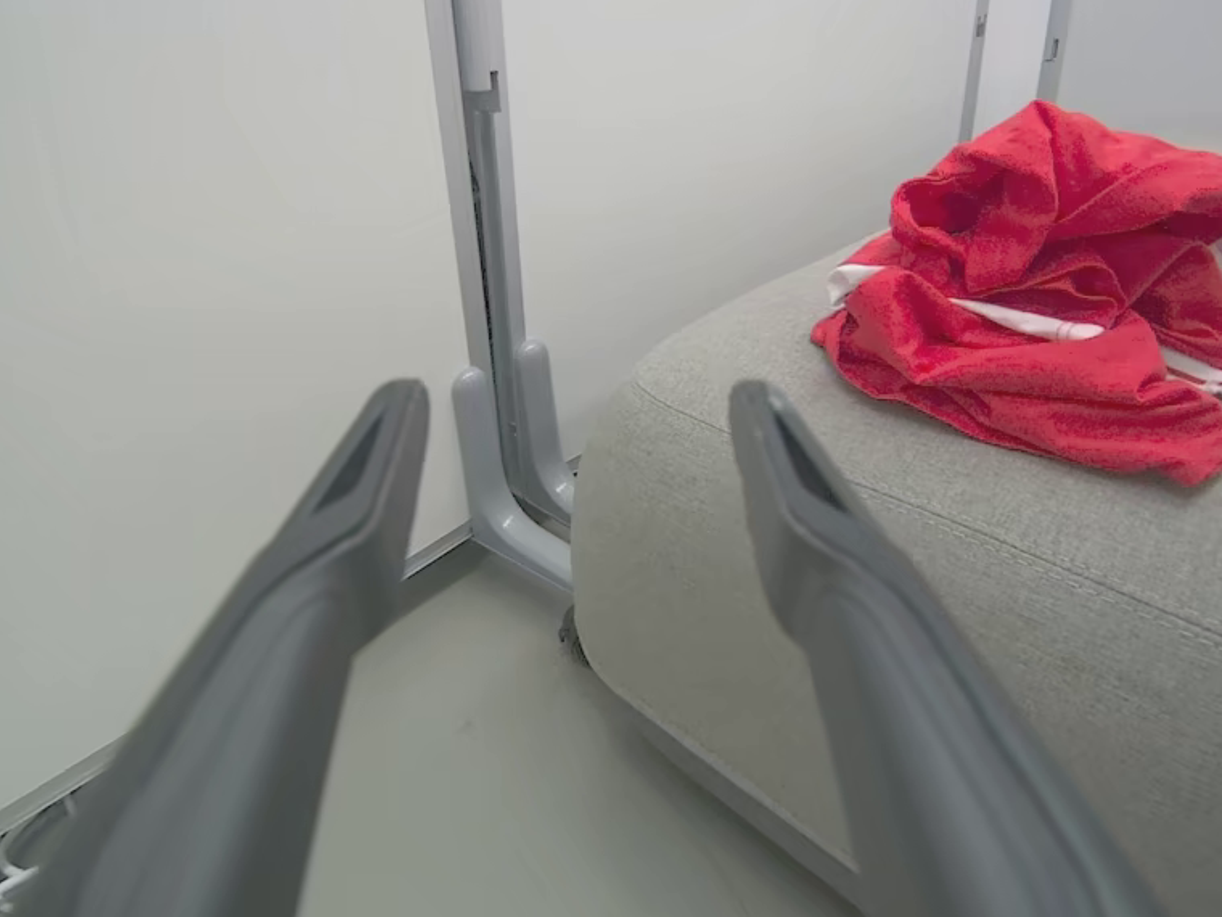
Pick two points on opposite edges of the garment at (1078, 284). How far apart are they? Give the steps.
Physical size: about 15.7 cm
Edges: (1014, 446), (1139, 135)
Size in pixels = sqrt((1139 - 1014)^2 + (446 - 135)^2) = 335 px
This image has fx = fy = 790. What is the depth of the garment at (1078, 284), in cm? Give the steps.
Depth = focal length * physical size / size in pixels = 790 * 15.7 / 335 = 37.0 cm
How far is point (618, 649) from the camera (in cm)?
53.4
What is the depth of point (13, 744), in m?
0.525
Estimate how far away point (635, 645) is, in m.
0.517
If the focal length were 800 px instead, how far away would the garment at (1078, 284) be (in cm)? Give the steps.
Depth = focal length * physical size / size in pixels = 800 * 15.7 / 335 = 37.5 cm
